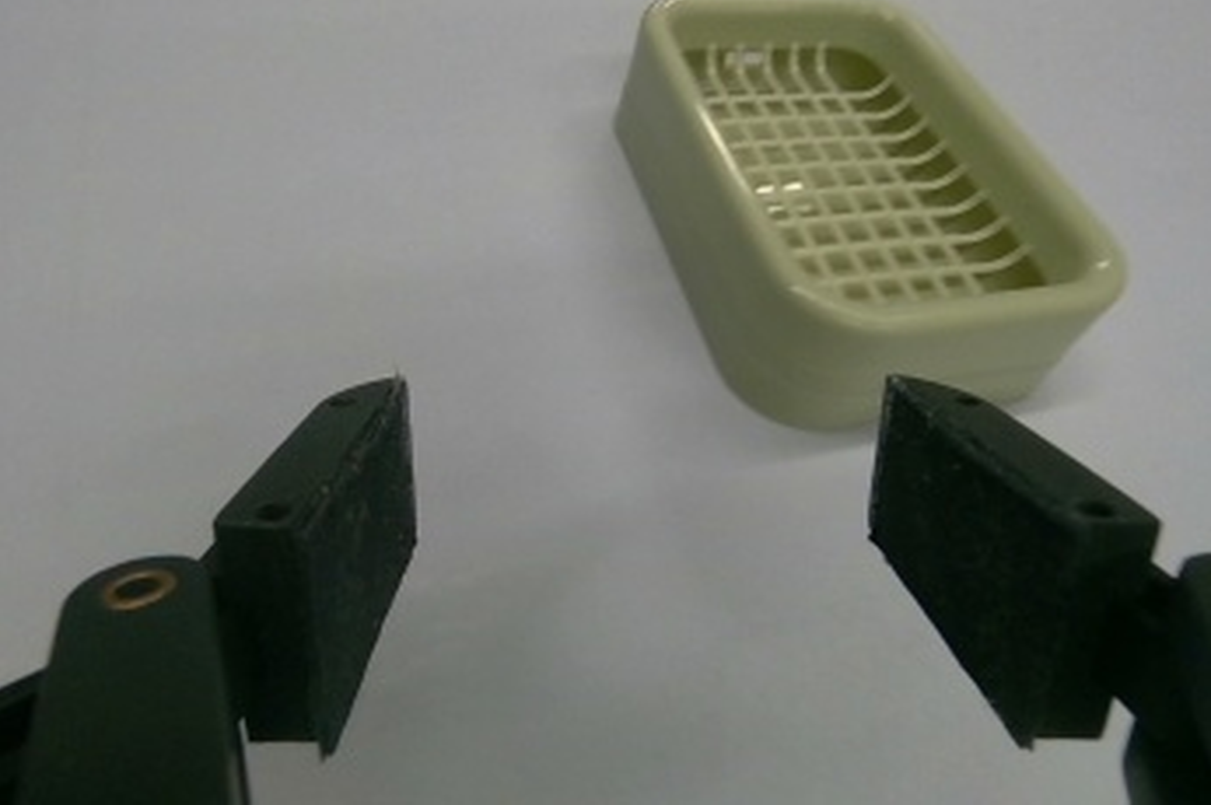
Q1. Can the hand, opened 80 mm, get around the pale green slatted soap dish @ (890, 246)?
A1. no

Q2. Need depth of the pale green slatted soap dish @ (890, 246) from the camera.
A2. approximately 0.179 m

